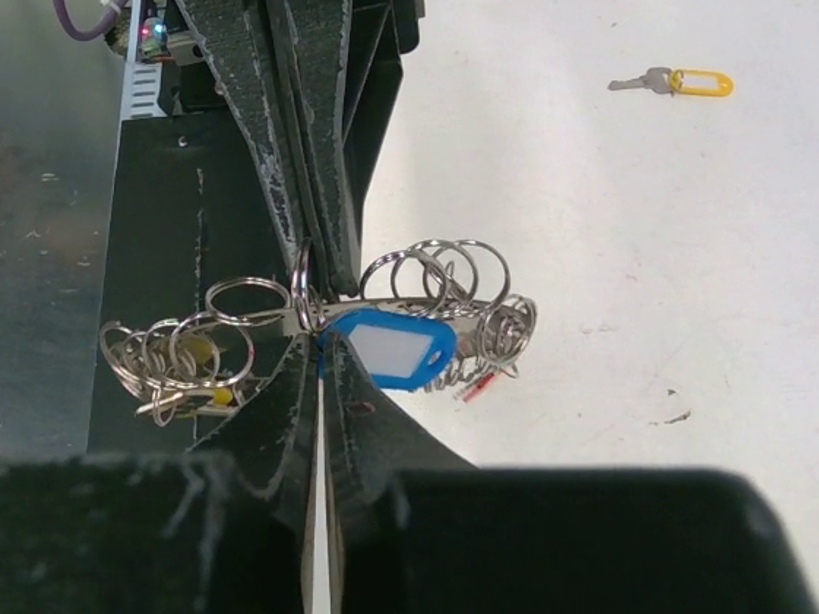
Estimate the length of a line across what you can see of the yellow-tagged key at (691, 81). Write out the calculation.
True size ≈ 5.1 cm
Edge pixels: (668, 80), (733, 85)
Size in pixels = √((733 - 668)² + (85 - 80)²) = 65 px
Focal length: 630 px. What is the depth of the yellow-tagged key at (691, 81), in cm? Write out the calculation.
Depth = focal length · true size / size in pixels = 630 · 5.1 / 65 = 49.4 cm
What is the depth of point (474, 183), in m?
0.45
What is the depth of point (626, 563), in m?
0.03
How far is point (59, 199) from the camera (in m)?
0.46
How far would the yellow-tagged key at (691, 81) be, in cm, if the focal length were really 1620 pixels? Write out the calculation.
Depth = focal length · true size / size in pixels = 1620 · 5.1 / 65 = 127.1 cm
